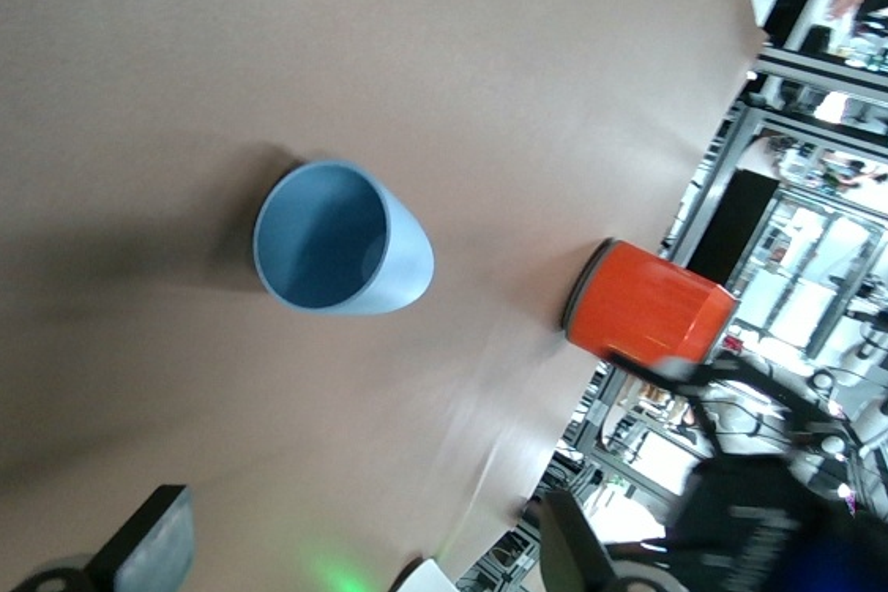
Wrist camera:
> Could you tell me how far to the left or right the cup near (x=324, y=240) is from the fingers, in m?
left: 0.039
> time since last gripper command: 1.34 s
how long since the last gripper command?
It's been 1.34 s since the last gripper command.
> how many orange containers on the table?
just one
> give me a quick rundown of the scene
A tilted wrist-camera view of a plain beige tabletop with a light blue cup and an orange cylindrical container with a dark rim near the table edge. Dark gripper parts show along the bottom, and there's a green glow on the table. Behind the table is a bright, cluttered workspace with metal framing.
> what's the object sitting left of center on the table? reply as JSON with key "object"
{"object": "light blue cup"}
